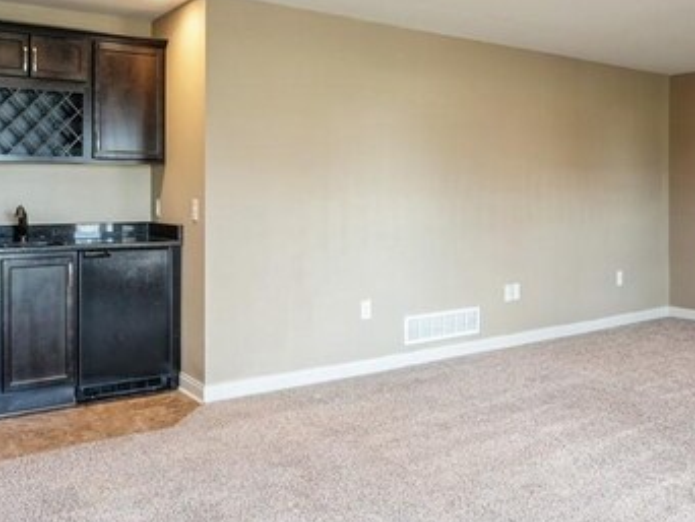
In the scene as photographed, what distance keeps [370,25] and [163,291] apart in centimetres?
228

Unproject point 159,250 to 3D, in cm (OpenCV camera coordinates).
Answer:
(-119, -8, 464)

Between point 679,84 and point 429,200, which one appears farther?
point 679,84

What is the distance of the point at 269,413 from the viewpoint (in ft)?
14.0

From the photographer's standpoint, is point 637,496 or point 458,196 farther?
point 458,196

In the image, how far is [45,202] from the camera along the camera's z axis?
15.8 feet

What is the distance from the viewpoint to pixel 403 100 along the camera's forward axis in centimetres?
514

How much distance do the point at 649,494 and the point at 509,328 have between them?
2.85m

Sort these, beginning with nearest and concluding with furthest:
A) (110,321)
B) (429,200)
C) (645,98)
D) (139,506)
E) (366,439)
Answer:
(139,506) → (366,439) → (110,321) → (429,200) → (645,98)

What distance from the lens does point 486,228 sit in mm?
5715

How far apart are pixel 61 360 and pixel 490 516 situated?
8.90 feet

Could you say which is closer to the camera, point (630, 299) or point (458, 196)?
point (458, 196)

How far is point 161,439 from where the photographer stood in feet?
12.6

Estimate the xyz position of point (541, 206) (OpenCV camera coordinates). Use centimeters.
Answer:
(166, -48, 607)

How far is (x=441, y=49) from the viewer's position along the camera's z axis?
5.31m

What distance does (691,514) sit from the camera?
293 cm

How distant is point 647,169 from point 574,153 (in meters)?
1.14

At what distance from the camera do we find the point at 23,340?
4.28 metres

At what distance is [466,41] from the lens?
544cm

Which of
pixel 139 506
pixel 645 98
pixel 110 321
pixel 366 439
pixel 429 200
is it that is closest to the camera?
pixel 139 506

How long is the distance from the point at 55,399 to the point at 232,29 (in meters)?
2.43

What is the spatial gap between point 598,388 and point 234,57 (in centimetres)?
311

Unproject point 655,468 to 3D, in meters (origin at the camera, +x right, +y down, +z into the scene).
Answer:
(1.42, 0.94, 3.39)
